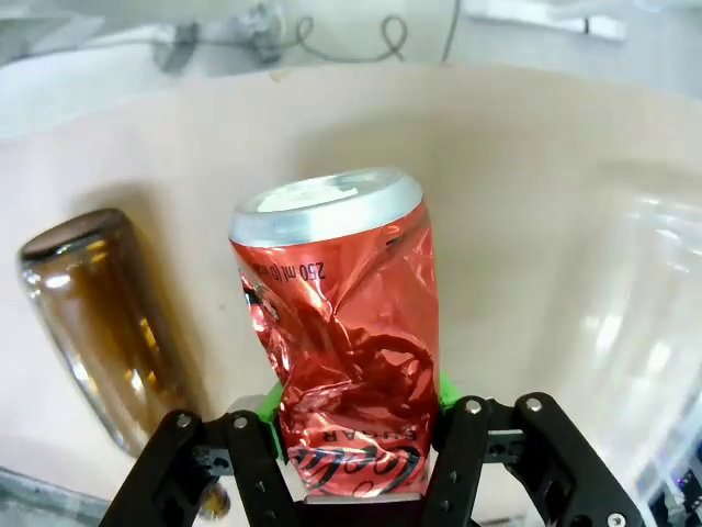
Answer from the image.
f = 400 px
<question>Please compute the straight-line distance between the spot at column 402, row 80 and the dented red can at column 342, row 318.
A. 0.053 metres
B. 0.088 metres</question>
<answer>B</answer>
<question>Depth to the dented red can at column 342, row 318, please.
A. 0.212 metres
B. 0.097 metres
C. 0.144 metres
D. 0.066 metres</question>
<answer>B</answer>
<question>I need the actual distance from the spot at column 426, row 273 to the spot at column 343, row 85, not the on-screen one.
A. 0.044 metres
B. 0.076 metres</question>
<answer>B</answer>
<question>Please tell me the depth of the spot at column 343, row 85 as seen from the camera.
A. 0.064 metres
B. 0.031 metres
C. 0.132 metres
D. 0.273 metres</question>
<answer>C</answer>
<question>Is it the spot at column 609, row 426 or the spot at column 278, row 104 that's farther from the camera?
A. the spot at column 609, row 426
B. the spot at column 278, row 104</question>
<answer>A</answer>
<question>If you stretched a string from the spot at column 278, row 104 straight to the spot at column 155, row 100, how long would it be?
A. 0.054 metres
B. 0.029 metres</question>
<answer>A</answer>
